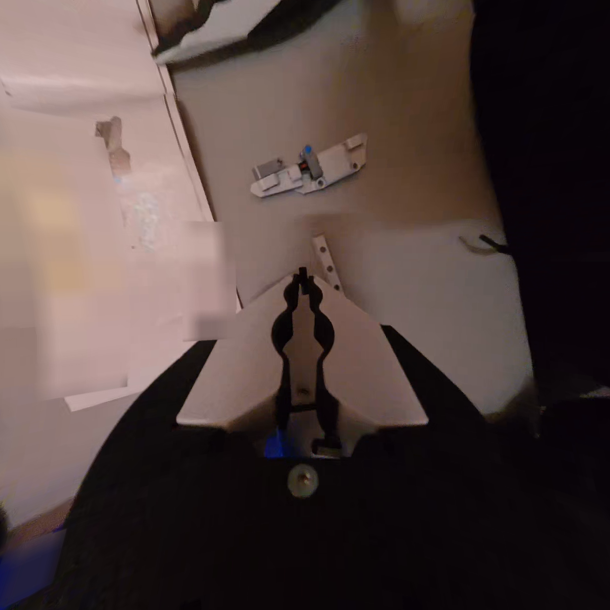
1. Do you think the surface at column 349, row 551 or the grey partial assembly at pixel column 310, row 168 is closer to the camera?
surface at column 349, row 551
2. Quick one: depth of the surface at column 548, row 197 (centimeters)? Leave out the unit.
19.5
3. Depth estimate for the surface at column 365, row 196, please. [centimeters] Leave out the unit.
21.4
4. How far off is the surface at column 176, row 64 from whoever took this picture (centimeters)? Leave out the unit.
18.2
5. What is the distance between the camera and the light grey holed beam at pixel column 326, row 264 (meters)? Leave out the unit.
0.206
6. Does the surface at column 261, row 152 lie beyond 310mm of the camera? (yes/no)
No.
